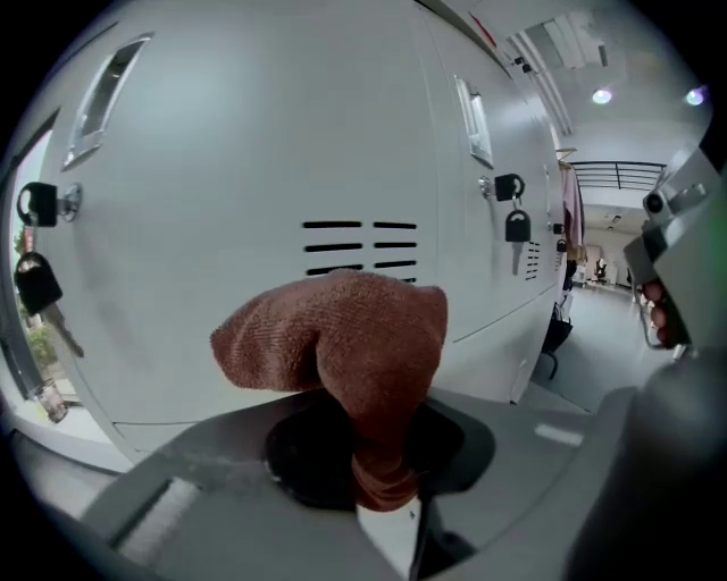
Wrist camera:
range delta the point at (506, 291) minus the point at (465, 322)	2.9 centimeters
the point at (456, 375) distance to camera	15.2 centimeters
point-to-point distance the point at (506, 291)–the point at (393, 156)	18.6 centimeters
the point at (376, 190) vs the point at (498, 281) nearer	the point at (376, 190)
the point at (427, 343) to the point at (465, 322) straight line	9.6 centimeters
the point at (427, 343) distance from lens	6.5 centimeters
